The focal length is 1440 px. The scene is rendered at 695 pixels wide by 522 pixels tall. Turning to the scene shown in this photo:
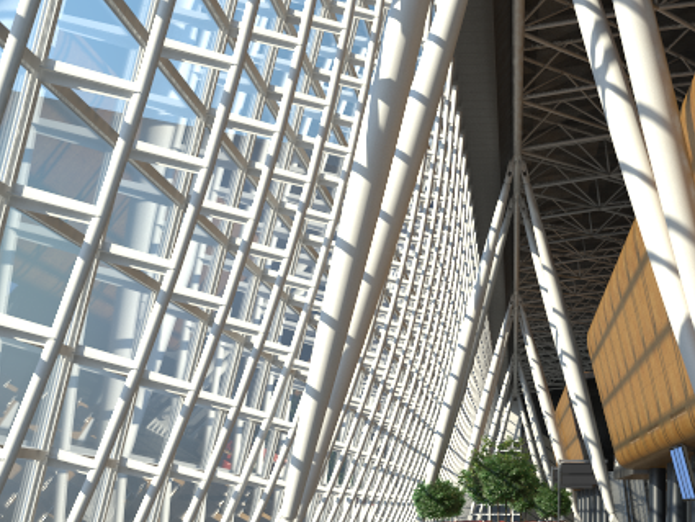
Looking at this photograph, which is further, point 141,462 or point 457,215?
point 457,215

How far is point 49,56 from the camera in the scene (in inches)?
534

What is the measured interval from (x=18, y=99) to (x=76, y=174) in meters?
1.81

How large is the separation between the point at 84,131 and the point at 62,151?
52 centimetres

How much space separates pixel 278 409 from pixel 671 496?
1833 cm

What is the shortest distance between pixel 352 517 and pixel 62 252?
91.7 feet

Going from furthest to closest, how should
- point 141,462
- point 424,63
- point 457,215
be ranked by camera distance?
point 457,215, point 424,63, point 141,462

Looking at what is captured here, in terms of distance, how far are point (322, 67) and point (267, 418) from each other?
6.12 meters

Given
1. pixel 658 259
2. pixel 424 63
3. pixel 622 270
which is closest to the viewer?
pixel 658 259

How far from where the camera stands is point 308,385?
2239 centimetres

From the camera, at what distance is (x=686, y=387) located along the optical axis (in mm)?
28569

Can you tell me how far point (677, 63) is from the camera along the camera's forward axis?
52392mm

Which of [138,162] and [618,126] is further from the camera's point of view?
[618,126]

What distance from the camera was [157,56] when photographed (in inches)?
517

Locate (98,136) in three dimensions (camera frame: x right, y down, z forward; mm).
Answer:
(-2469, -1198, 15232)

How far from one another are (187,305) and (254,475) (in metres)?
8.58

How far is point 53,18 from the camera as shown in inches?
522

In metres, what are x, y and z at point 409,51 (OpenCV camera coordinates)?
(0.94, -3.00, 21.92)

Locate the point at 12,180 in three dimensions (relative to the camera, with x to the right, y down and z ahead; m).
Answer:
(-2.86, -0.65, 13.07)

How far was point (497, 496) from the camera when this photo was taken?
176 ft

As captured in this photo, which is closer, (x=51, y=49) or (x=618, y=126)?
(x=51, y=49)

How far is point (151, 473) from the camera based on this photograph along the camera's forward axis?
18006 millimetres

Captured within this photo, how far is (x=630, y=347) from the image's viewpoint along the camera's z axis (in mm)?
37190
